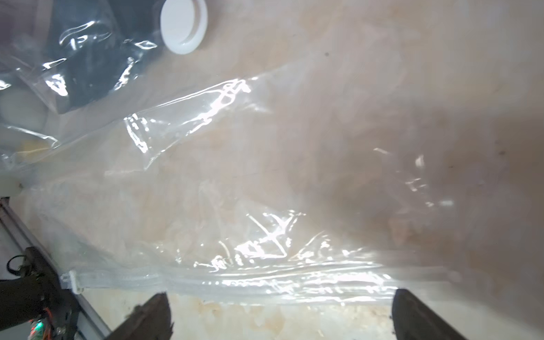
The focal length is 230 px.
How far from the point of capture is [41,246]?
0.417m

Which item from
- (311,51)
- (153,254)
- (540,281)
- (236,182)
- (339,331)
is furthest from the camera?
(153,254)

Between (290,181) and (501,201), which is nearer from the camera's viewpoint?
(501,201)

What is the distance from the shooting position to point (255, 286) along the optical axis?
0.193 metres

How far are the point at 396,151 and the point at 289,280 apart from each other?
11.7 cm

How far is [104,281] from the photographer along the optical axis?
0.314 metres

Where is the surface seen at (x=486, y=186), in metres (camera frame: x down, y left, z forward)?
(0.009, -0.119, 0.126)

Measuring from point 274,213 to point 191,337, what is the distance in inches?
5.99

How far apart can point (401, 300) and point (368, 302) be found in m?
0.081

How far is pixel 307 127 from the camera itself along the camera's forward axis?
0.588 feet

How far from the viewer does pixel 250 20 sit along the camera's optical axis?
211mm

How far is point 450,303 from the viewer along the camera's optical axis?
5.11 inches

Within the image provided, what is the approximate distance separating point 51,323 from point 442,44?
571 mm

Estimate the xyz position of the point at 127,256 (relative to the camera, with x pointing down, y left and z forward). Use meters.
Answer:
(0.099, 0.177, 0.287)

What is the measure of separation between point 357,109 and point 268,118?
0.071 meters

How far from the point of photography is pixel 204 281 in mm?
221

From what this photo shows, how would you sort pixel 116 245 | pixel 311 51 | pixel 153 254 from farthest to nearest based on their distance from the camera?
1. pixel 116 245
2. pixel 153 254
3. pixel 311 51

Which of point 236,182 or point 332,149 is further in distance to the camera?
point 236,182

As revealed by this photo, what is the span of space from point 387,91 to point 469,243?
0.098 meters

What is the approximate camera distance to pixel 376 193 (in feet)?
0.502

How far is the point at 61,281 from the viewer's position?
37.0cm

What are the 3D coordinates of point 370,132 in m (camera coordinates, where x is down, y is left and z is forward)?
(-0.024, -0.067, 0.158)

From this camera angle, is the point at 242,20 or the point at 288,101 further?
the point at 242,20
